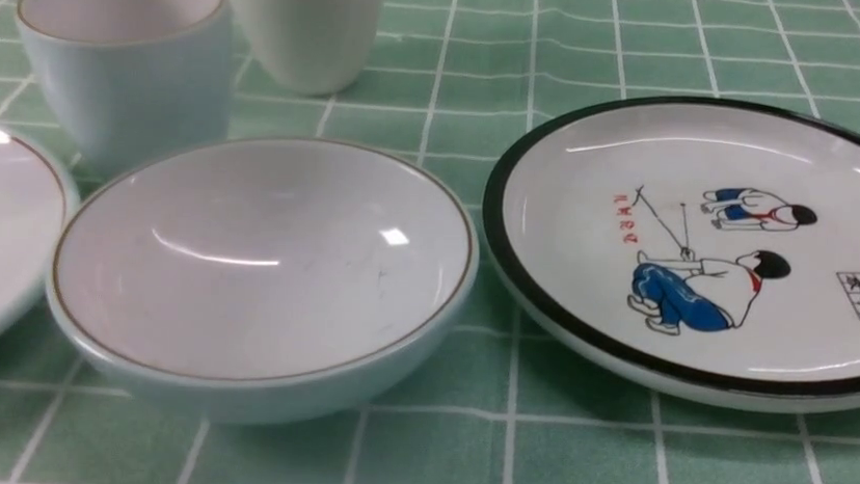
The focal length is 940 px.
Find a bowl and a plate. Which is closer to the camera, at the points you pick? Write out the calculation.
Bowl: at (261, 280), depth: about 34.4 cm
Plate: at (741, 254), depth: about 38.0 cm
Compare the depths: 34.4 < 38.0
Answer: bowl
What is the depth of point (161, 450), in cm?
29.1
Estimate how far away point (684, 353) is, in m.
0.334
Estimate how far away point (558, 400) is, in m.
0.320
